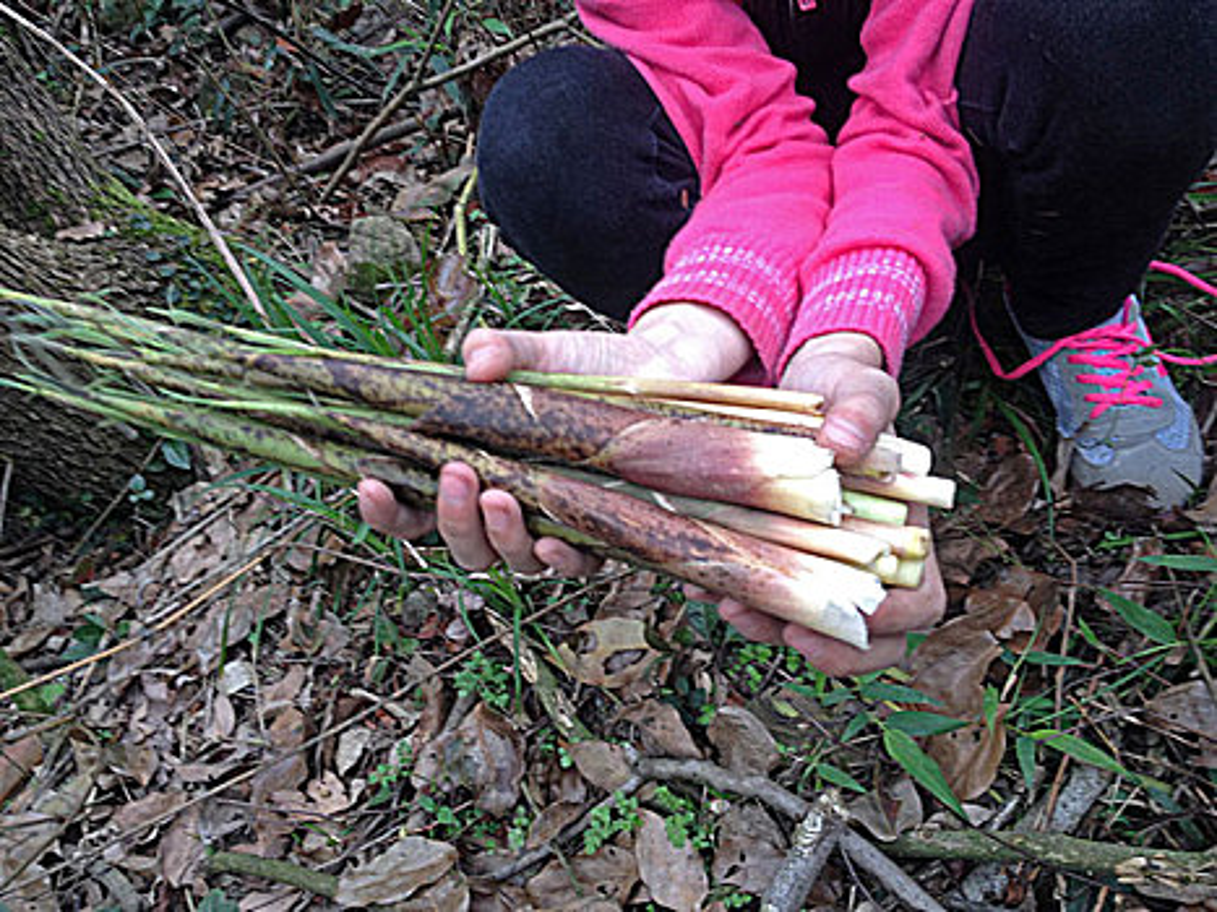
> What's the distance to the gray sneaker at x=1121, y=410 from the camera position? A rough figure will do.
856 millimeters
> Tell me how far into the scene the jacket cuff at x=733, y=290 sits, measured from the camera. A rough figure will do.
728 millimeters
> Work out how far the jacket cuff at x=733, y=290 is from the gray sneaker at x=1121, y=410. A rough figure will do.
309 millimeters
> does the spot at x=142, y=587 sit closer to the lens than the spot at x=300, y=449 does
No
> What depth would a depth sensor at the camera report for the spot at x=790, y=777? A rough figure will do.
795 millimeters
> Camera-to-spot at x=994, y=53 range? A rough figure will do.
766 millimeters
